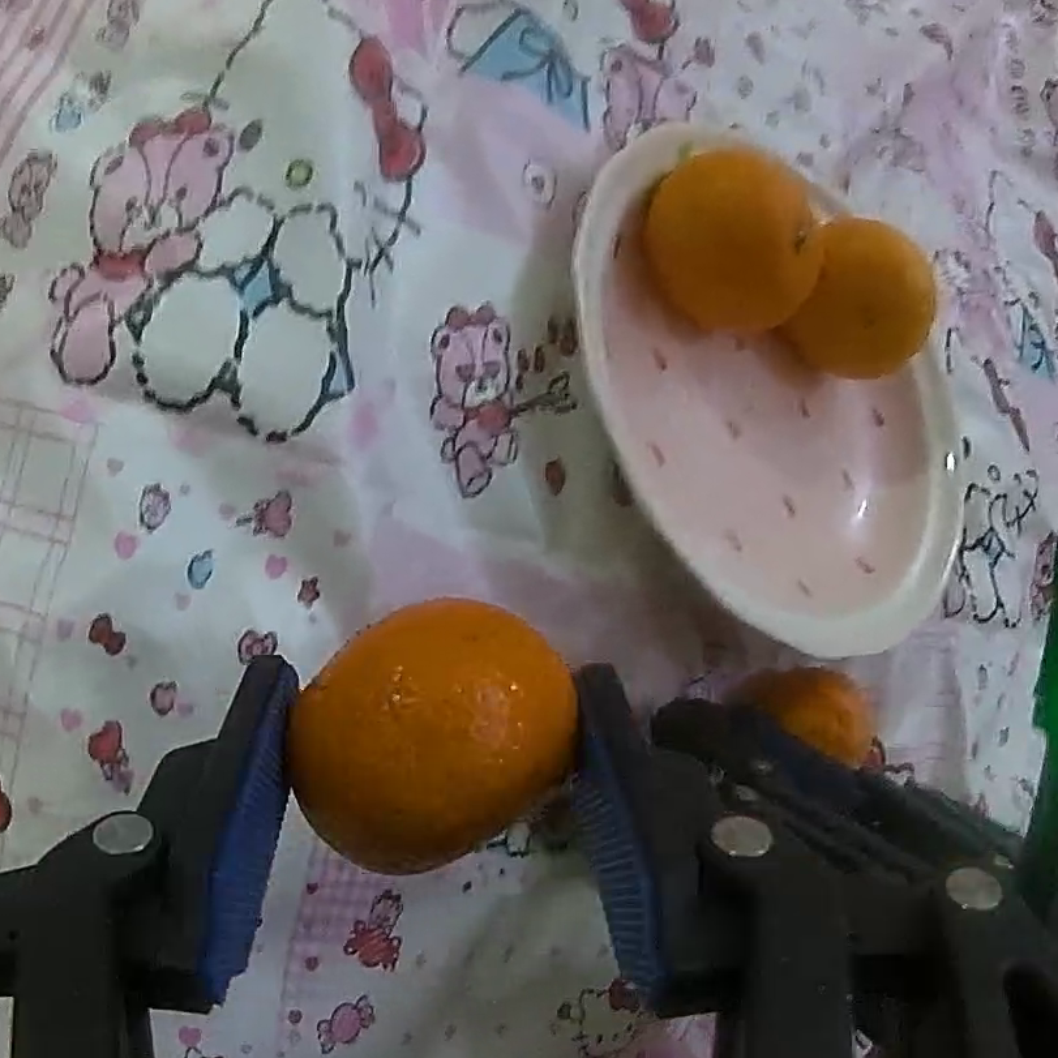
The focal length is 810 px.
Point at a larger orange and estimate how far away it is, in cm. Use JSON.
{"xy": [435, 728], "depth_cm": 10.0}
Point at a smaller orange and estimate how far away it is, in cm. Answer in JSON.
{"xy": [818, 705], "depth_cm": 23.2}
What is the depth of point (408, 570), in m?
0.204
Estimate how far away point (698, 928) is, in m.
0.066
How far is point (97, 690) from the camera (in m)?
0.165
